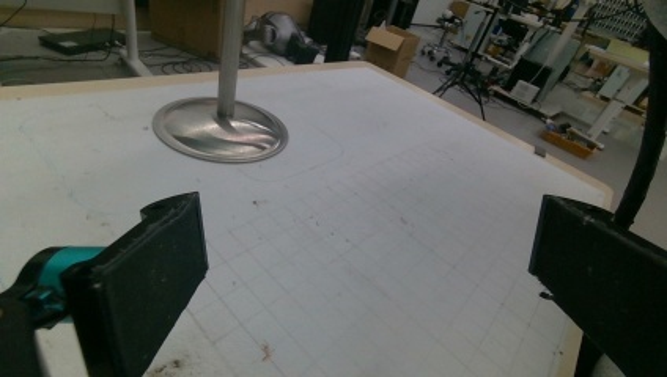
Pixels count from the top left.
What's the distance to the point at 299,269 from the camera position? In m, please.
Estimated at 0.260m.
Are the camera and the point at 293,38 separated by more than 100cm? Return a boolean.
True
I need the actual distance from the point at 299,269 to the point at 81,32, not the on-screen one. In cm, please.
Just about 235.2cm.
